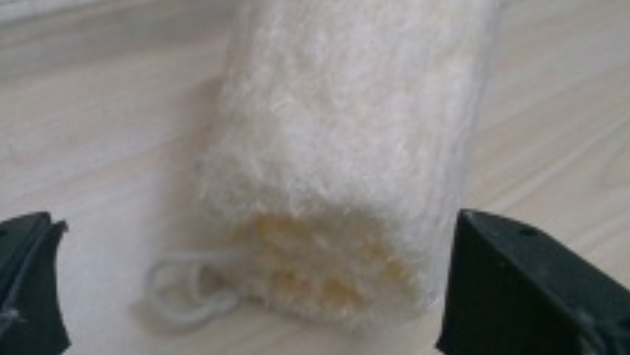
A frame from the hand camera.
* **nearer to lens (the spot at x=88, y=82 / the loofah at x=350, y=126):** loofah at x=350, y=126
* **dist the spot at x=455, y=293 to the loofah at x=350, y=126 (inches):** 1.7
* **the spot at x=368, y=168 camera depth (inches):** 5.0
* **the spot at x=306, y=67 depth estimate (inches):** 5.4
